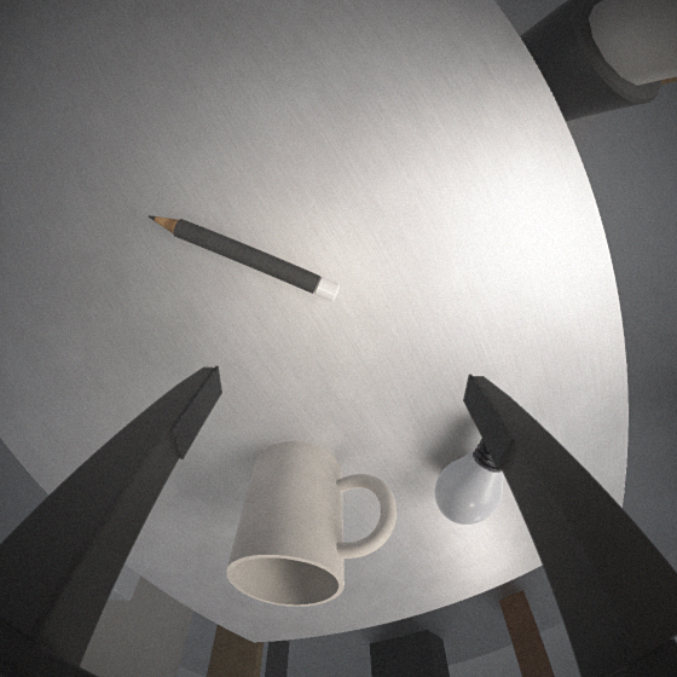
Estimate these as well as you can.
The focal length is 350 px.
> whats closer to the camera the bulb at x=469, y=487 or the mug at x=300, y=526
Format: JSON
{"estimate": "mug"}
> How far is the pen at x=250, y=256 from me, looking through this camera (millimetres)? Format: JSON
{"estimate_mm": 178}
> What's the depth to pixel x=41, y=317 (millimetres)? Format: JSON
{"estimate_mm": 200}
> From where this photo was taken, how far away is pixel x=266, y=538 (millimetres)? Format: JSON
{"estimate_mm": 158}
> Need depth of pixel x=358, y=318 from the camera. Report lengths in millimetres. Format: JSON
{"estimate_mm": 203}
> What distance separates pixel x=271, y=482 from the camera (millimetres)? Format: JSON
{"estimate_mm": 200}
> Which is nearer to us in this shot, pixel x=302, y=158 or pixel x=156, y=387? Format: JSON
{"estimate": "pixel x=302, y=158"}
